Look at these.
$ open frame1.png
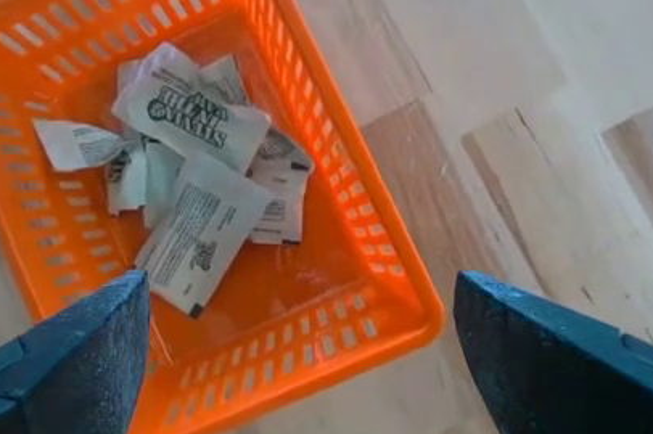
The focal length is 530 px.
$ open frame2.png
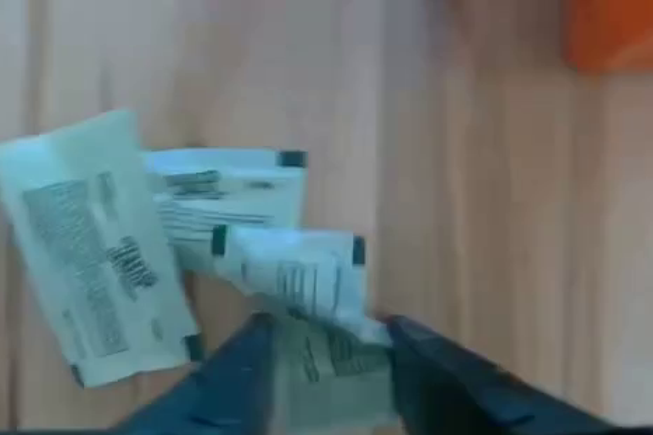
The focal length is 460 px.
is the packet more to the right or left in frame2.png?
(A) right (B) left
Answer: B
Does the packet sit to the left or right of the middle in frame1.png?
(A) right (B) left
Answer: B
